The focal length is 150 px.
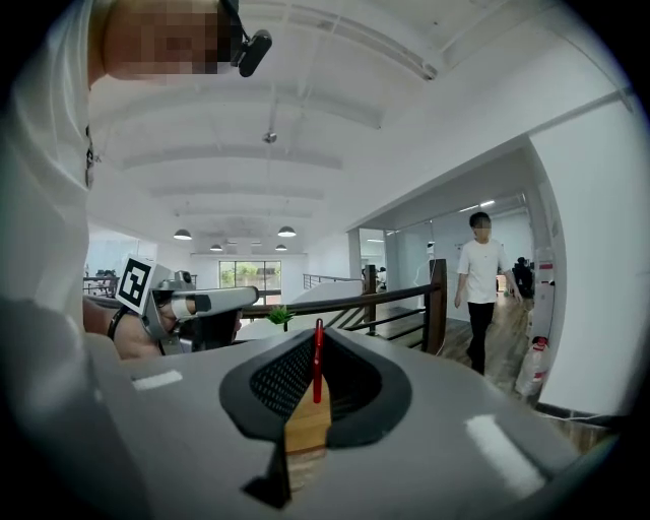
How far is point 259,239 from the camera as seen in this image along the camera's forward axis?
6846mm

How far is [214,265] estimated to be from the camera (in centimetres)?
633.6

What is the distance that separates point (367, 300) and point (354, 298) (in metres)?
0.104

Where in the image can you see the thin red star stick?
(318, 374)

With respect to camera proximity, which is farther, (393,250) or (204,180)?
(393,250)

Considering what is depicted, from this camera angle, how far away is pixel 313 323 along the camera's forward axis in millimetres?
2474

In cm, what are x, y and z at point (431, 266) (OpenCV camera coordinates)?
(127.9, 12.6, 159.3)

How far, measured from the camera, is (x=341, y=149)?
3.002m

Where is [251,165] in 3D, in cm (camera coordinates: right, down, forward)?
(-171.9, -219.7, 321.0)

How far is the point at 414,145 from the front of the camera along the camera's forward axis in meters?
1.578

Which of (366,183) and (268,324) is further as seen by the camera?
(366,183)

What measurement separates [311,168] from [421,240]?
3.526 m

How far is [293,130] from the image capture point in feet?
7.938

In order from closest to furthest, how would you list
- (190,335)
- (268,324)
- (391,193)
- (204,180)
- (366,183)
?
(190,335)
(391,193)
(268,324)
(366,183)
(204,180)

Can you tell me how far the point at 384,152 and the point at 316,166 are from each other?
1.871 metres

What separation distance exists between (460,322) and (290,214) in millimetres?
6332

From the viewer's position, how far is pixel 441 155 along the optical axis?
1.272 meters

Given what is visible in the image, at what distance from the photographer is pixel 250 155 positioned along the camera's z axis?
111.31 inches
